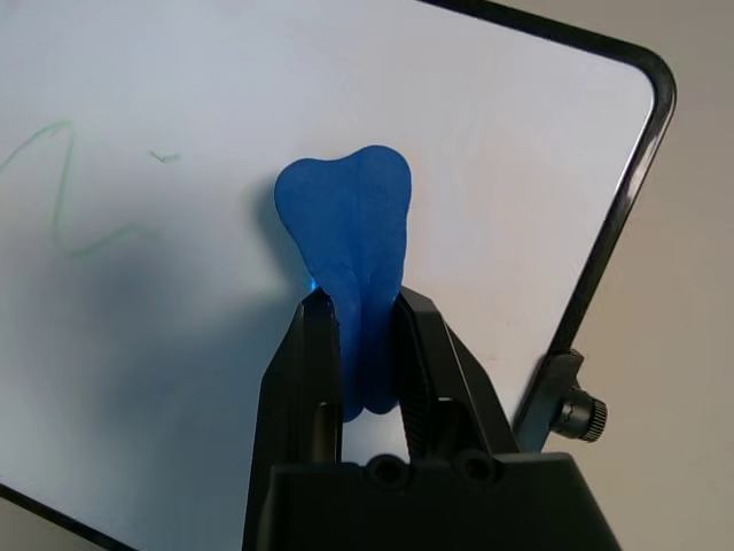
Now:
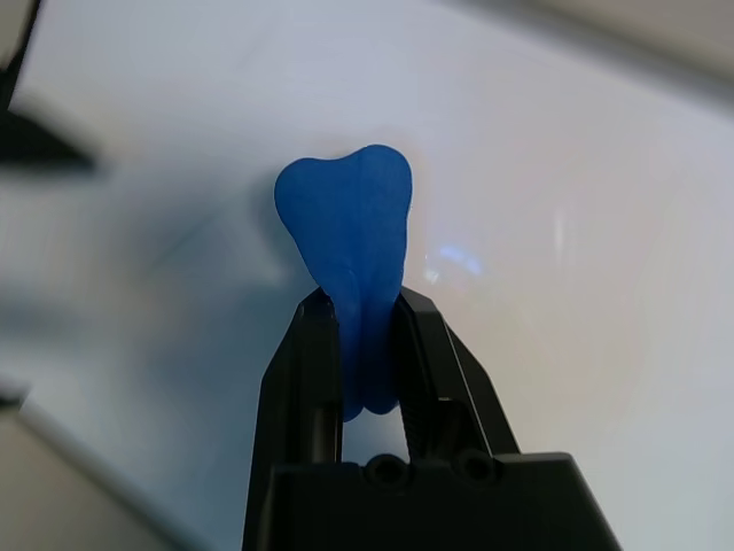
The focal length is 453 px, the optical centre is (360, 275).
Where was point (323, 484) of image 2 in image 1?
on the gripper
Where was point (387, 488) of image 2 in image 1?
on the gripper
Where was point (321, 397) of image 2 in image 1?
on the gripper
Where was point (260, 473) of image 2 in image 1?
on the gripper
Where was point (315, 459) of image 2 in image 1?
on the gripper
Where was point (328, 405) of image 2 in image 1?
on the gripper
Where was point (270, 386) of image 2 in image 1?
on the gripper
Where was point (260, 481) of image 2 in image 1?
on the gripper
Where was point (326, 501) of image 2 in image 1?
on the gripper
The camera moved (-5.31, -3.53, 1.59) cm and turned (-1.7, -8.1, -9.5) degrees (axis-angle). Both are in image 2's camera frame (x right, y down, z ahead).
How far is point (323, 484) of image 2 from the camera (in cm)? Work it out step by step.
Same point in image 1: it moves with the camera, so can't triangulate
Estimated depth ~ 6.2 cm
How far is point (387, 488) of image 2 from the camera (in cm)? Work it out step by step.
Same point in image 1: it moves with the camera, so can't triangulate
Estimated depth ~ 6.2 cm
